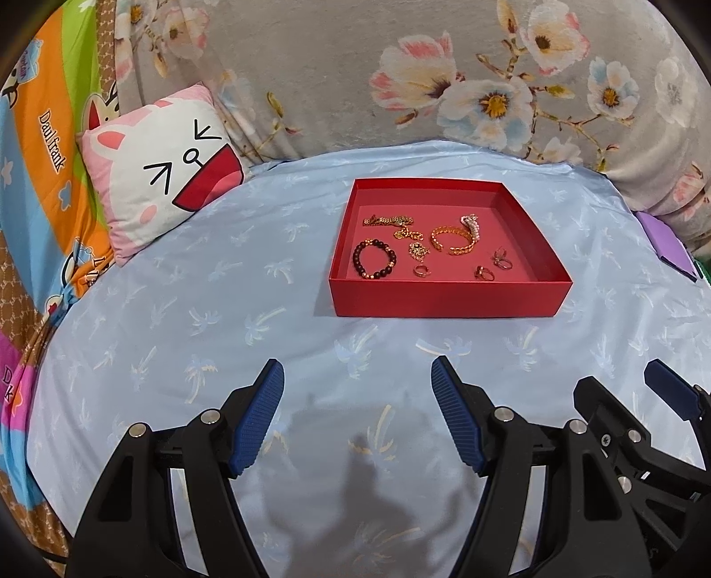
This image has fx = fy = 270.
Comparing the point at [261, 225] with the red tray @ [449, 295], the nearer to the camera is the red tray @ [449, 295].
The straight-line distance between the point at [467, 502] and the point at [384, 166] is 55 cm.
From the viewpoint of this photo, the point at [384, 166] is 51 cm away.
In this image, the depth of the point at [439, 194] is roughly 41 cm.
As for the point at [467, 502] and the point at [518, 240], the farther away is the point at [518, 240].
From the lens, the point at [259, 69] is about 43 cm away.
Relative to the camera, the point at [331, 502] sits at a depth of 15 cm.
